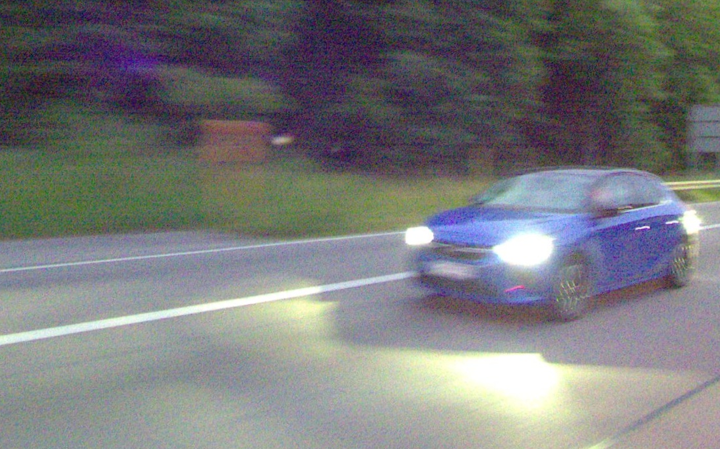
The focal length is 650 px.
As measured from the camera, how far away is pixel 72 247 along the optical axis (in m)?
10.8

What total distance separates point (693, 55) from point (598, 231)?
51097mm

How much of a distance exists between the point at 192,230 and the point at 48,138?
879cm

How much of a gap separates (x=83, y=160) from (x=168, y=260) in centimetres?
692

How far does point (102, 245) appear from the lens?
11.0 meters

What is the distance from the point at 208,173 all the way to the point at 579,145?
38.7 meters

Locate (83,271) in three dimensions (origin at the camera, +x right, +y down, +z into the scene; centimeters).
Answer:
(-362, 59, 855)

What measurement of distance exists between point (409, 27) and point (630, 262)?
22.8 metres

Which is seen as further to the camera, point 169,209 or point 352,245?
point 169,209

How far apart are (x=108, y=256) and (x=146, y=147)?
30.1 feet

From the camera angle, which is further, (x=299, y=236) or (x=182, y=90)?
(x=182, y=90)

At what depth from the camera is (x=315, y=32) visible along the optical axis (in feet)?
96.2

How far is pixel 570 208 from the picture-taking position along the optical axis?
6743 millimetres

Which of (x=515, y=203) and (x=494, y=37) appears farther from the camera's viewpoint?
(x=494, y=37)

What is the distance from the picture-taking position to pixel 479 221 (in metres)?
6.75

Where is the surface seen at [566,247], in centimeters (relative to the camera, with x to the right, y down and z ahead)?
(192, 20, 620)

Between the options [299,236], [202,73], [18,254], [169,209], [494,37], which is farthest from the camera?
[494,37]

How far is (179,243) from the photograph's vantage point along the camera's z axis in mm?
11550

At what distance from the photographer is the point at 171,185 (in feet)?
49.4

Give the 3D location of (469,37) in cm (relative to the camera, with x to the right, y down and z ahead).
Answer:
(560, -923, 3304)

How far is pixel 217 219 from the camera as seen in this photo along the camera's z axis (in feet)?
43.3

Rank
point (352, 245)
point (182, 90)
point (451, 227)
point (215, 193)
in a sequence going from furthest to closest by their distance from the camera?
point (182, 90)
point (215, 193)
point (352, 245)
point (451, 227)

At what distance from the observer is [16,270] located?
8694 millimetres
